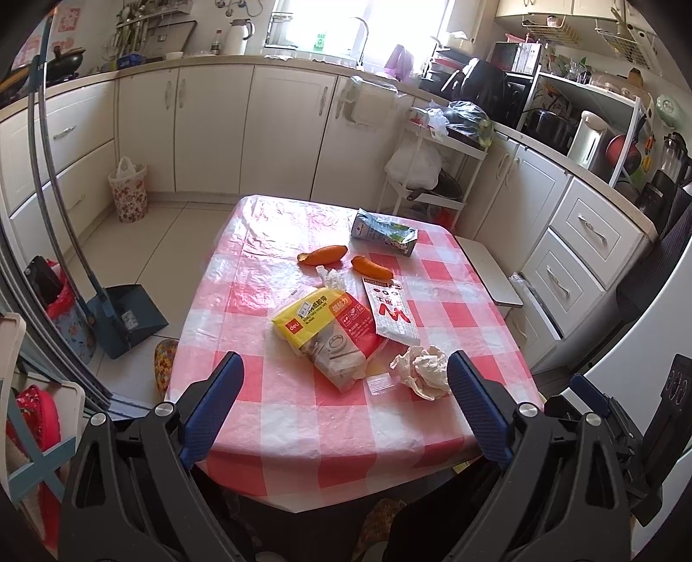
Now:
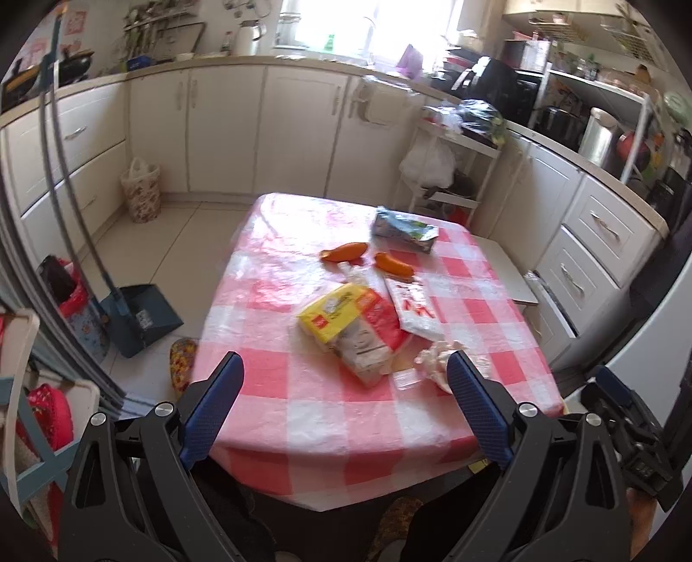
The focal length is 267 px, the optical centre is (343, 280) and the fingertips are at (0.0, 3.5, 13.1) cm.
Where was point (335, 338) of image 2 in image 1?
[308, 343]
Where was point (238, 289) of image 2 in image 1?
[217, 293]
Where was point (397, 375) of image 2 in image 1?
[371, 379]
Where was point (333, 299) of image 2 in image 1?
[308, 303]
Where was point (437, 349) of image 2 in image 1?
[412, 354]
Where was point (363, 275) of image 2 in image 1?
[340, 279]
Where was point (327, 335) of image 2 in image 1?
[300, 340]
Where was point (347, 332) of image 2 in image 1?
[321, 336]
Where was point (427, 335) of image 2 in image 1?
[402, 339]
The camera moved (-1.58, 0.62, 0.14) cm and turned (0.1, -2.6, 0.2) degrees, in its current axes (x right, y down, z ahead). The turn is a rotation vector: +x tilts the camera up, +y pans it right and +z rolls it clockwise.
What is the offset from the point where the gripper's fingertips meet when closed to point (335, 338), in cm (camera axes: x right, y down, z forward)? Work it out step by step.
Same point in image 1: (308, 343)
Lens distortion: small
With the camera's turn undone = (308, 343) rotated by (-0.1, 2.6, -0.2) degrees = (320, 343)
Disparity in x = 320 - 335 = -15 px
Pixels from centre = 320 - 343 = -23 px
Depth = (focal length × move right - pixels from centre × move ahead) / disparity = (267 × (-1.58) - (-23) × 0.14) / (-15) = (-421.86 - (-3.22)) / (-15) = -418.64 / (-15) = 27.9 cm
Right of the camera = (x - centre x) × depth / focal length = (335 - 343) × 27.9 / 267 = -0.8 cm
Down from the camera = (y - centre y) × depth / focal length = (338 - 280) × 27.9 / 267 = 6.1 cm
From the fingertips = (right, down, depth) - fingertips = (-0.8, 6.1, 27.9) - (0.0, 3.5, 13.1) = (-0.8, 2.6, 14.8) cm
Is that point where the fingertips would close? no
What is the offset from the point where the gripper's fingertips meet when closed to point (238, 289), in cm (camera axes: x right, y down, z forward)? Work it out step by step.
Same point in image 1: (217, 293)
Lens distortion: small
With the camera's turn undone = (217, 293) rotated by (-0.1, 2.6, -0.2) degrees = (232, 294)
Disparity in x = 232 - 238 = -6 px, too small to triangulate
Estimated depth ≈ 33.2 cm
Right of the camera ≈ -13.8 cm
Down from the camera ≈ 1.2 cm
From the fingertips = (right, down, depth) - fingertips = (-13.8, 1.2, 33.2) - (0.0, 3.5, 13.1) = (-13.8, -2.3, 20.1) cm
Is that point where the fingertips would close? no
